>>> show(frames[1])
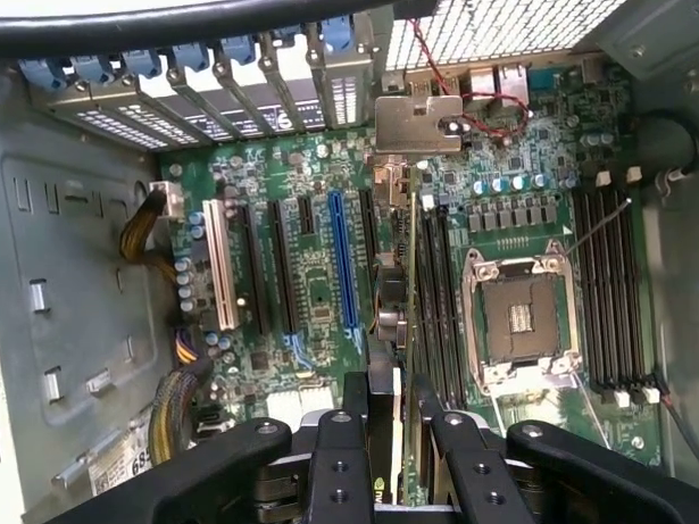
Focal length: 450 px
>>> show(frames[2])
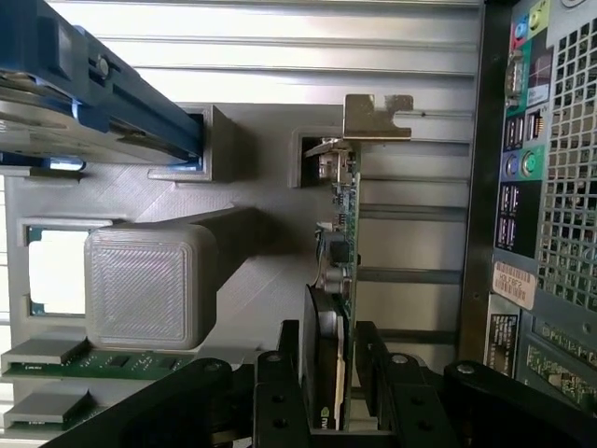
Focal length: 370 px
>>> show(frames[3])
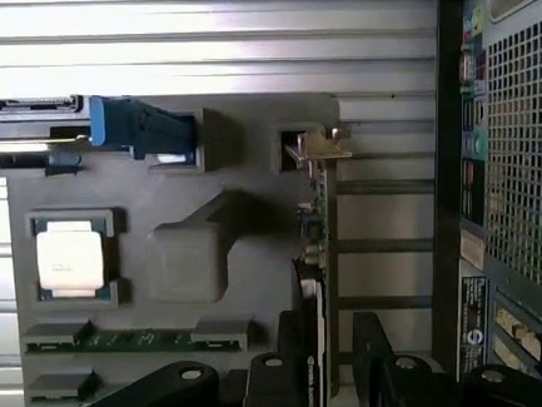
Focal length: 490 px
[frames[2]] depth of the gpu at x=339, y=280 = 155mm
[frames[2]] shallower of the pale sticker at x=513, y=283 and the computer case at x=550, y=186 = the computer case
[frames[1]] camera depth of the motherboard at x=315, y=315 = 306mm
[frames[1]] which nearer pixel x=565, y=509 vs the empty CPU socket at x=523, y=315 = pixel x=565, y=509
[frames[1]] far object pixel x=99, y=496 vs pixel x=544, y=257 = pixel x=544, y=257
